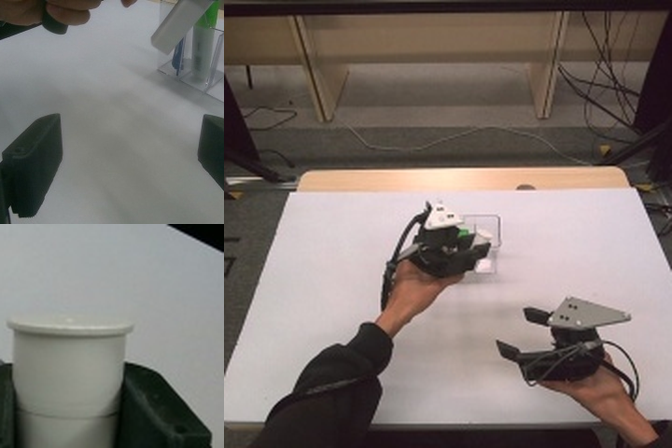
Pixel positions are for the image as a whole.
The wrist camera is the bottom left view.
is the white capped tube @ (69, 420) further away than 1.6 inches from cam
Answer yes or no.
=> Yes
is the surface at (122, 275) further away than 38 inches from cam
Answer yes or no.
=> No
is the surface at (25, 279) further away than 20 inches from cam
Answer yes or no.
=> No
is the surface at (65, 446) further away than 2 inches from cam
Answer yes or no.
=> Yes
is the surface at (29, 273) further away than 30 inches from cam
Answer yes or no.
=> No
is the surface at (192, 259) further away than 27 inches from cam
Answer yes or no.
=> No
